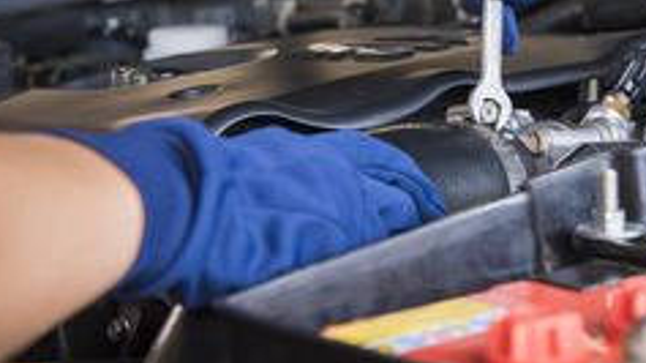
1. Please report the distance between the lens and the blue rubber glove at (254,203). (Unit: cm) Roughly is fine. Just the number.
59
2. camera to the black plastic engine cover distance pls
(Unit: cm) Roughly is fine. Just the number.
92
